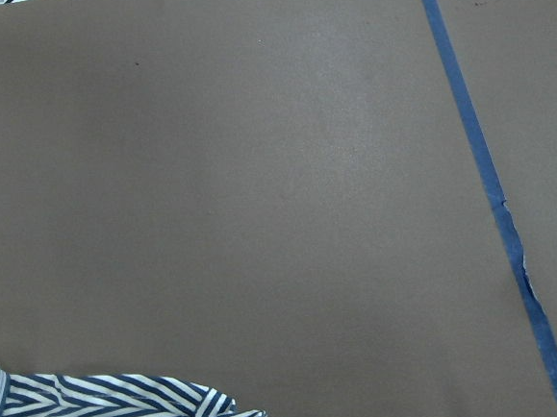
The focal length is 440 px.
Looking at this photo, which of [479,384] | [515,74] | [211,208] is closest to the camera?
[479,384]

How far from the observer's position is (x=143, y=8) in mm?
333

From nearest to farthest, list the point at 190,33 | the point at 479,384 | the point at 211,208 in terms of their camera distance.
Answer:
the point at 479,384
the point at 211,208
the point at 190,33

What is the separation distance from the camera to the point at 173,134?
29.8 centimetres

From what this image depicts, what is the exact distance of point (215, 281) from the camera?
0.266 metres

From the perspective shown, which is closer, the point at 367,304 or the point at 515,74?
the point at 367,304

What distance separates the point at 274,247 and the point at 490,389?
14.0 centimetres

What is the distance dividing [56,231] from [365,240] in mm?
193

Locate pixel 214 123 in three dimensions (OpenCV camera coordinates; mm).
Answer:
(-44, -58, 299)

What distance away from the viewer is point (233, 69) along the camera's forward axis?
31.2cm

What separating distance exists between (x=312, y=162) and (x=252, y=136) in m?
0.044

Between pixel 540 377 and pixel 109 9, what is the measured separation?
0.374 metres

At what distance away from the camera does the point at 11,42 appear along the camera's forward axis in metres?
0.328

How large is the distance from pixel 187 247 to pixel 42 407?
0.117m

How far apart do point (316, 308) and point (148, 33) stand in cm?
23.2

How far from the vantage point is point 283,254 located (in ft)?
0.884

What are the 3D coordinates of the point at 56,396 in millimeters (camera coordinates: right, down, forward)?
(-123, 104, 247)

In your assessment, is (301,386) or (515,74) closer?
(301,386)

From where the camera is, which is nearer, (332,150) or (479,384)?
(479,384)

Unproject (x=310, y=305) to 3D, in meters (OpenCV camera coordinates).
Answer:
(0.018, 0.056, 0.259)

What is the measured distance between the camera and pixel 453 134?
0.289m

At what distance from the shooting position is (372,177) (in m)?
0.282

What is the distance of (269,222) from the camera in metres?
0.276
